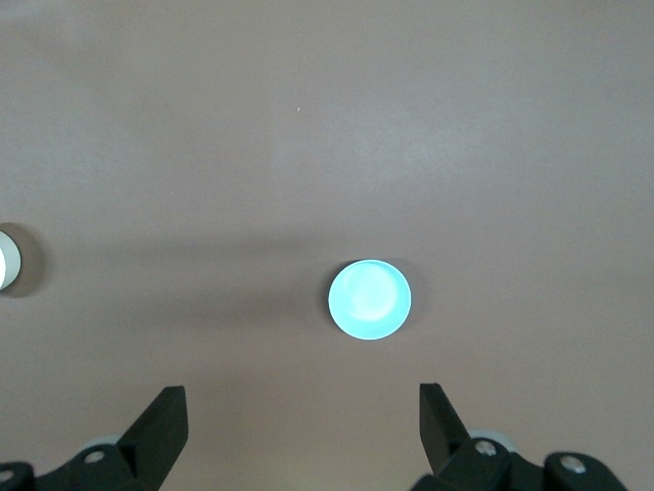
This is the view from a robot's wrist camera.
Q: How far are you from the blue bowl at pixel (369, 292)? Measure from the fingertips.
(a) 189 mm
(b) 290 mm
(c) 123 mm
(d) 445 mm
A: (d)
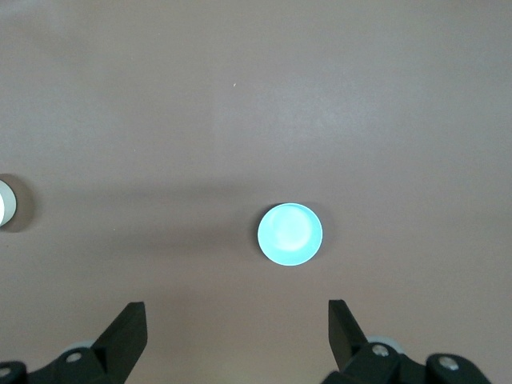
Q: How far are you from the blue bowl at pixel (290, 227)? Measure from the fingertips.
(a) 295 mm
(b) 443 mm
A: (b)
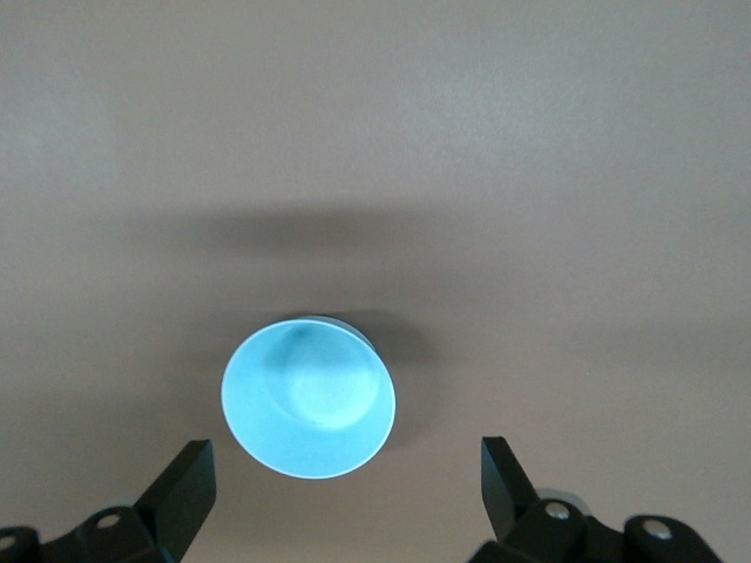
Q: How far are you from the blue bowl at pixel (309, 399)? Measure from the fingertips.
(a) 356 mm
(b) 111 mm
(c) 199 mm
A: (c)
